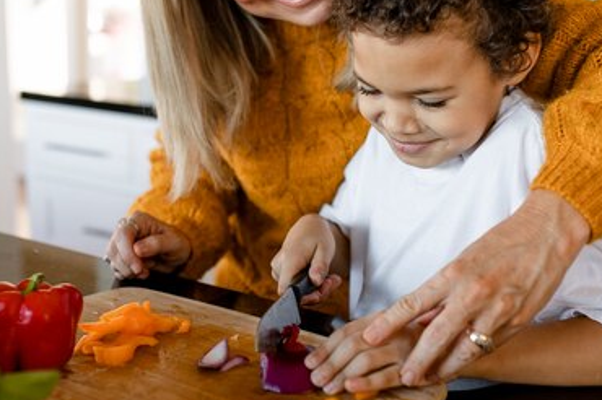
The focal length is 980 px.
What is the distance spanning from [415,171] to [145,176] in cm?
151

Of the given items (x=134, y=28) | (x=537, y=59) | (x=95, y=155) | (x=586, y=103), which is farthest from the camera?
(x=134, y=28)

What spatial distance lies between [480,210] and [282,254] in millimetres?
245

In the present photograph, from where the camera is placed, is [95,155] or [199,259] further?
[95,155]

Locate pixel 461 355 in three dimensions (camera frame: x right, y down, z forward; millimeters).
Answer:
(142, 137, 873)

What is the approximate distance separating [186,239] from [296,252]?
0.32m

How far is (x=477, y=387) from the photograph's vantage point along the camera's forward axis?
1.02m

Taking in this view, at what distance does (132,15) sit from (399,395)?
14.5 feet

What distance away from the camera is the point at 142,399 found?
0.92 metres

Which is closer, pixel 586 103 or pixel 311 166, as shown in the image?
pixel 586 103

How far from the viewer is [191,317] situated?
1154 millimetres

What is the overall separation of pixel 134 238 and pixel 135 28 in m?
3.94

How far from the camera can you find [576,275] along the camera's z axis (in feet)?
3.33

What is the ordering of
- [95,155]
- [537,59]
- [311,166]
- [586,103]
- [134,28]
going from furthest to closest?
1. [134,28]
2. [95,155]
3. [311,166]
4. [537,59]
5. [586,103]

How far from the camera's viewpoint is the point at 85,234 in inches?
110

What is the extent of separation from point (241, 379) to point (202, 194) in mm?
591

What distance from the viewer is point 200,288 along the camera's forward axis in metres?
1.31

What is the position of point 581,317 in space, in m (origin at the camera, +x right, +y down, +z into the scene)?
(0.29, 0.12, 1.03)

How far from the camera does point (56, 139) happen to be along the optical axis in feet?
9.14

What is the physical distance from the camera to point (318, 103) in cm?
147

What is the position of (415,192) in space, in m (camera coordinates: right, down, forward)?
(0.14, -0.01, 1.21)

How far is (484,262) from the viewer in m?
0.85

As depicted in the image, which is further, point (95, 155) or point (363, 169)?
point (95, 155)
